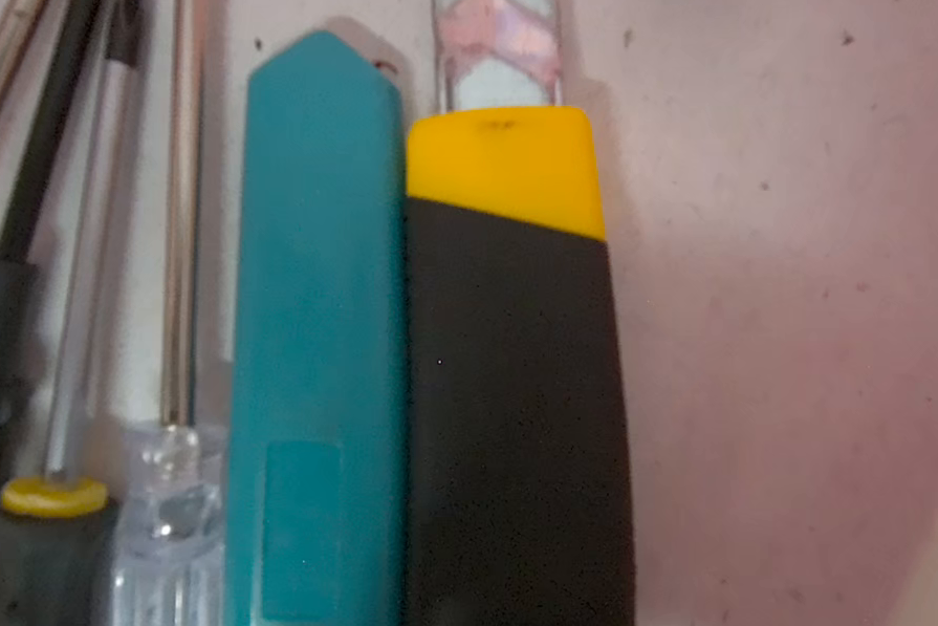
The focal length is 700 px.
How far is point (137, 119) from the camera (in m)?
0.12
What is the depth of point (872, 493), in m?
0.12
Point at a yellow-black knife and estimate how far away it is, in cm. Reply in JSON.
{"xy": [518, 433], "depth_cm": 10.6}
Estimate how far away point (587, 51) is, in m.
0.12
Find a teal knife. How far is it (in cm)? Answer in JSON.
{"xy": [315, 379], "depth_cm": 10.8}
